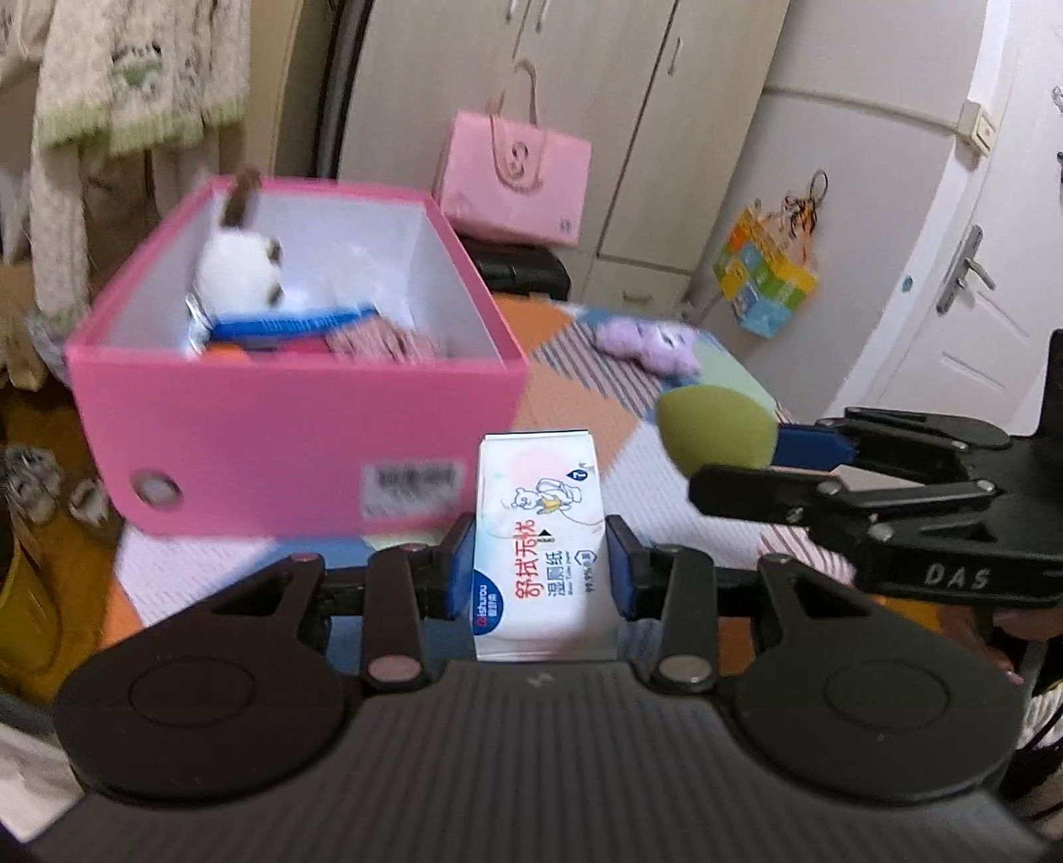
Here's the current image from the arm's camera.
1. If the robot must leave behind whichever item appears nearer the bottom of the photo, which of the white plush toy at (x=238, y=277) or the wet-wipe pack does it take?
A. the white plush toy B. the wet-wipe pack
A
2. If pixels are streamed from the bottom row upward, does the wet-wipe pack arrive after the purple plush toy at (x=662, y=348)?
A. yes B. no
B
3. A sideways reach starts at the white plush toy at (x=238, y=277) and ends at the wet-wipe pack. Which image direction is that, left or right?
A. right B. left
A
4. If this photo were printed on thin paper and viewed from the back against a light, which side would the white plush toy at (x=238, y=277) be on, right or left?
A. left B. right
B
